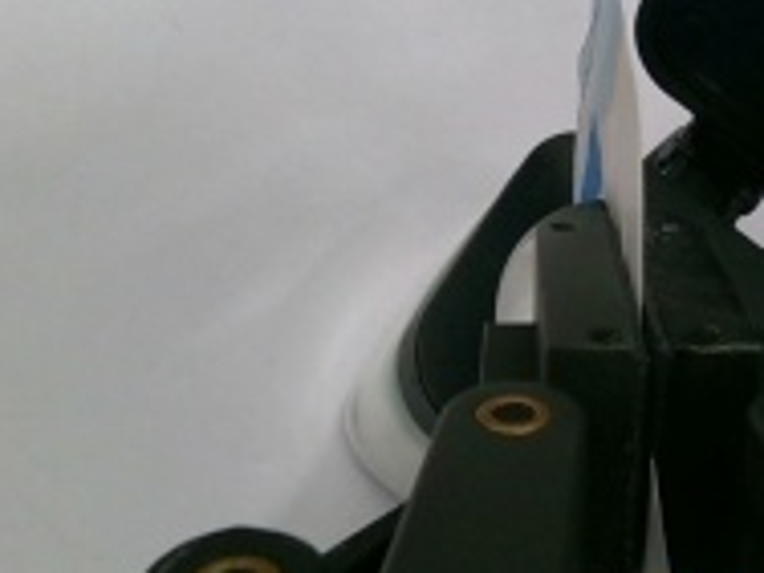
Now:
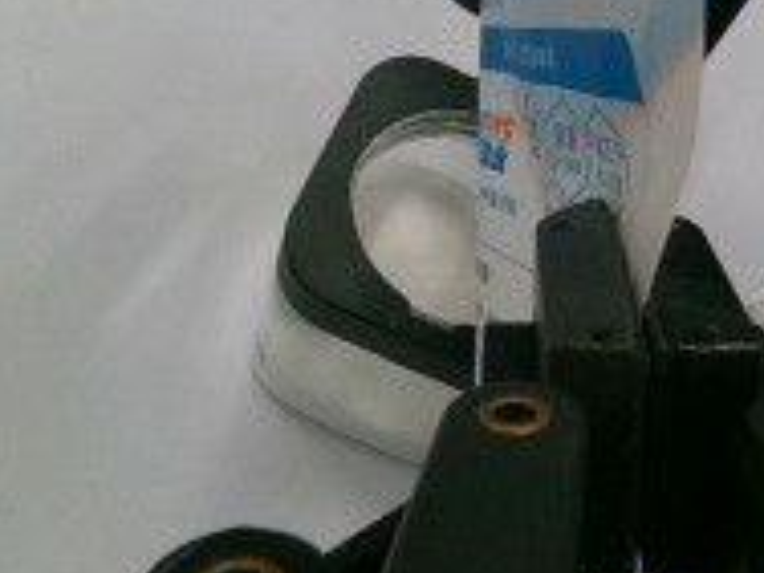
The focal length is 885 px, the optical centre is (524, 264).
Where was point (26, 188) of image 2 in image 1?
[140, 180]
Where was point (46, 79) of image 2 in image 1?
[181, 60]
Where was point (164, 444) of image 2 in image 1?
[233, 492]
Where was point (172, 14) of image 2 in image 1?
[324, 6]
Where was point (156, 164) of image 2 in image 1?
[278, 173]
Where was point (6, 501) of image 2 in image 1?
[59, 528]
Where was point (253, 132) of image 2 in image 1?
[386, 152]
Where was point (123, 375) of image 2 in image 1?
[204, 407]
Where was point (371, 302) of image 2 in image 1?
hidden
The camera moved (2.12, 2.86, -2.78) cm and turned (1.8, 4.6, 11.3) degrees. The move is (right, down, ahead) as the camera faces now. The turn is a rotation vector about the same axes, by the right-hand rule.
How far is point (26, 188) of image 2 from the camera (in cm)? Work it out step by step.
Match in image 1: (140, 180)
Lens distortion: small
With the camera's turn undone = (140, 180) rotated by (-1.8, -4.6, -11.3) degrees = (46, 292)
Shift in y = 292 - 188 = 104 px
Pixels from centre = 292 - 264 = 28 px
Depth = (focal length * move down - pixels from centre * move ahead) / shift = (885 * 2.86 - 28 * (-2.78)) / 104 = (2531.1 - (-77.84)) / 104 = 2608.94 / 104 = 25.1 cm
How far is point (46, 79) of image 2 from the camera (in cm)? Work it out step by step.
Match in image 1: (181, 60)
Lens distortion: small
With the camera's turn undone = (181, 60) rotated by (-1.8, -4.6, -11.3) degrees = (67, 162)
Shift in y = 162 - 79 = 83 px
Pixels from centre = 162 - 264 = -102 px
Depth = (focal length * move down - pixels from centre * move ahead) / shift = (885 * 2.86 - (-102) * (-2.78)) / 83 = (2531.1 - 283.56) / 83 = 2247.54 / 83 = 27.1 cm
